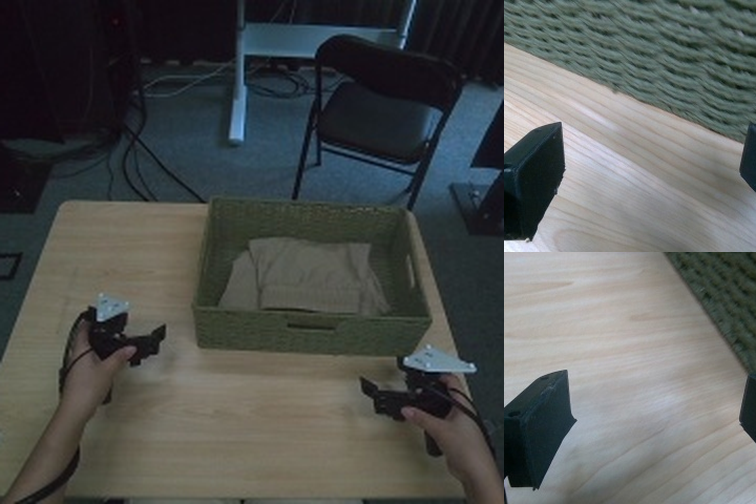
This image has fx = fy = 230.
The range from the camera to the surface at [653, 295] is 8.0 in.
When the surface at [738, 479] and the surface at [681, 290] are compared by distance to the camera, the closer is the surface at [738, 479].
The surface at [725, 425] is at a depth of 5.5 in.
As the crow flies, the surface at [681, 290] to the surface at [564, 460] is 6.9 in.
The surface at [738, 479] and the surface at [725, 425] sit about 1.2 in from each other.
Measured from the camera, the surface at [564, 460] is 4.7 in away.
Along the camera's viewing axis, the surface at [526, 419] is 2.6 in out.
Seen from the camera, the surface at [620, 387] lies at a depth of 5.8 in.
